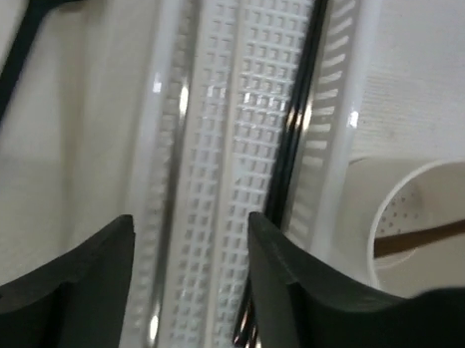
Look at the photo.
What forward distance along the tool axis separates the fingertips from the black spoon located at column 33, row 29?
1. 17 centimeters 2. 10 centimeters 3. 30 centimeters 4. 6 centimeters
=> 2
How far forward along the approach axis does the basket located at column 352, row 39 sit relative to the gripper's fingertips?
1. 10 centimeters 2. 6 centimeters
=> 1
left or right to line up w/ the brown fork located at column 452, row 226?
1. left 2. right
=> 2
left or right to line up w/ the basket located at column 352, row 39?
1. right 2. left
=> 1
Work out how far left or right the black spoon located at column 33, row 29 is from the claw.
1. left 8 centimeters 2. right 8 centimeters
=> 1
